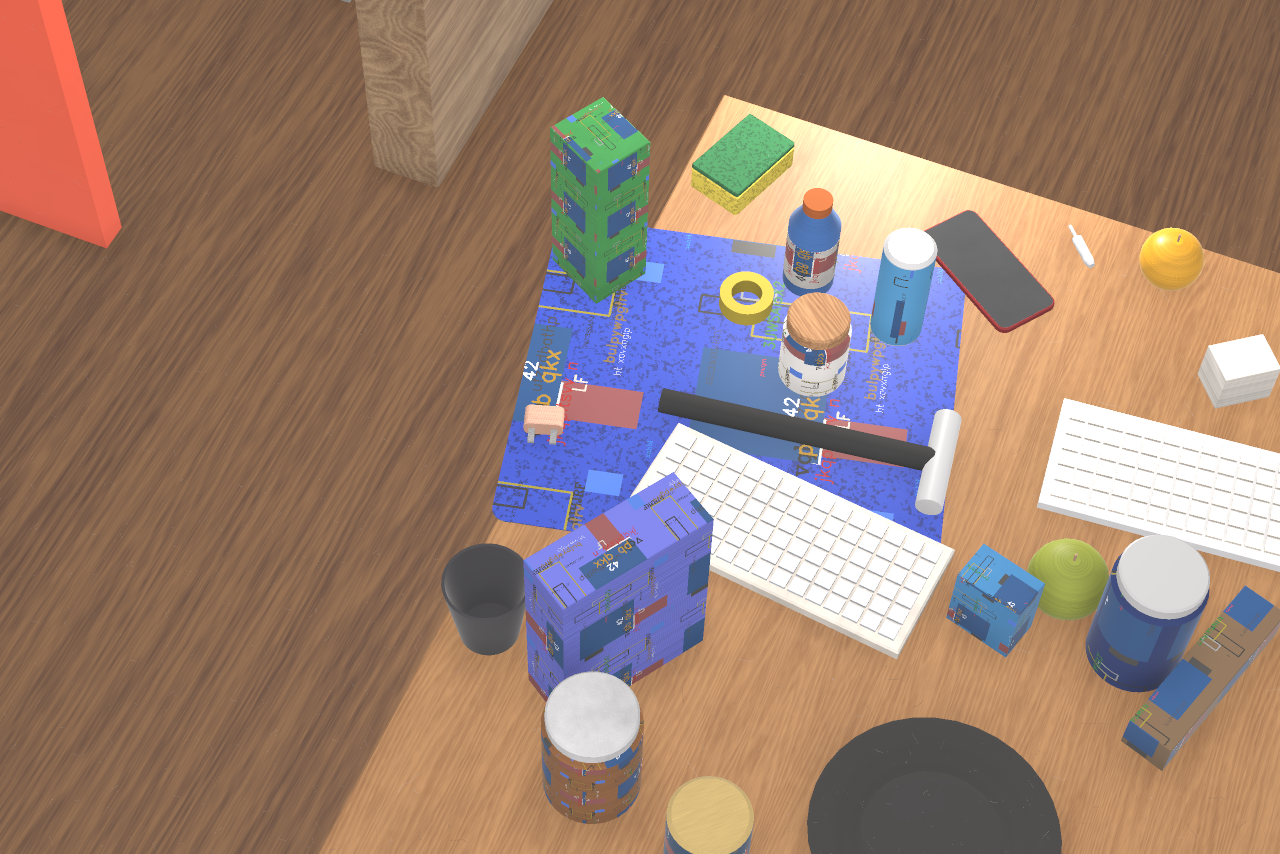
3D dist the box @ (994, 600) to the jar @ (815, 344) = 0.32 metres
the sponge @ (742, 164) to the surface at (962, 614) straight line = 0.57 metres
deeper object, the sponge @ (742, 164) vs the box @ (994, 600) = the sponge
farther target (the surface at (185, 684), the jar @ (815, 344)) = the surface at (185, 684)
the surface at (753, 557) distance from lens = 2.15 metres
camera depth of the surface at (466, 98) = 3.51 metres
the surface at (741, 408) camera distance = 2.24 metres
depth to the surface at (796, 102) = 3.65 metres
